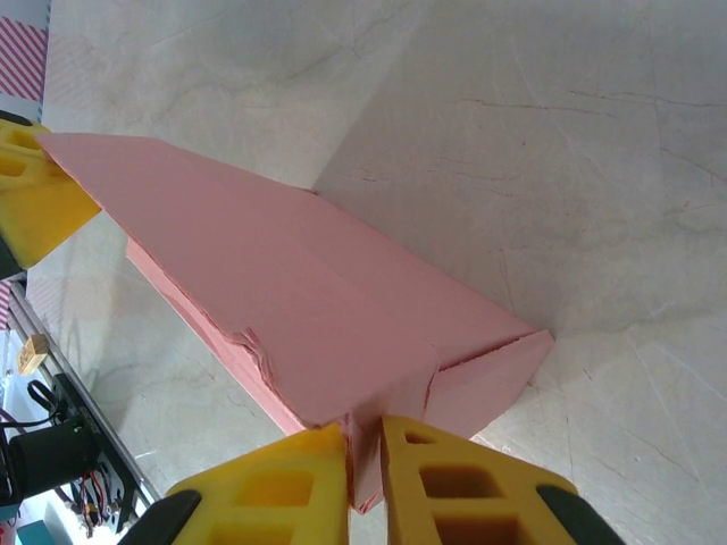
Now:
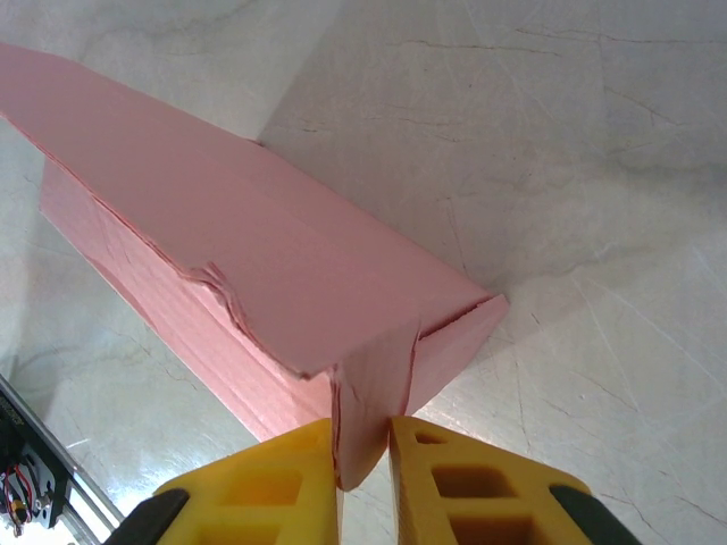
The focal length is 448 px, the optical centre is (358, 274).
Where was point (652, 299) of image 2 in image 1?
[714, 364]
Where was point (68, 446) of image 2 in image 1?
[137, 457]
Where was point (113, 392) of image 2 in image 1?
[179, 411]
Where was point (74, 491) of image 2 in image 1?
[139, 500]
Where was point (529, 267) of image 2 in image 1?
[582, 322]
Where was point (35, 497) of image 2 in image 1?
[106, 503]
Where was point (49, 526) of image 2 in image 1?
[116, 531]
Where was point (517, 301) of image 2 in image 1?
[568, 355]
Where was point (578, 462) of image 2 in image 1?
[633, 528]
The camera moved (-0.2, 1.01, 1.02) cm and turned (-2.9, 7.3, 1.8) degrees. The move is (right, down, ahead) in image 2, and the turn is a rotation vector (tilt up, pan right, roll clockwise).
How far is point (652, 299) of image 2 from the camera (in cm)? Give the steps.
Same point in image 1: (714, 364)
Lens distortion: small
Without the rotation = (714, 364) rotated by (2.9, -7.3, -1.8) degrees = (629, 325)
Parallax in y = 325 - 299 = 26 px
Pixels from centre = 325 - 274 = 51 px
Depth = (focal length * move down - pixels from centre * move ahead) / parallax = (448 * 1.01 - 51 * 1.02) / 26 = (452.48 - 52.02) / 26 = 400.46 / 26 = 15.4 cm
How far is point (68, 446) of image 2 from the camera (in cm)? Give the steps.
Same point in image 1: (137, 457)
Lens distortion: small
Without the rotation = (137, 457) rotated by (2.9, -7.3, -1.8) degrees = (72, 452)
Parallax in y = 452 - 446 = 6 px, too small to triangulate
Estimated depth: about 39.3 cm
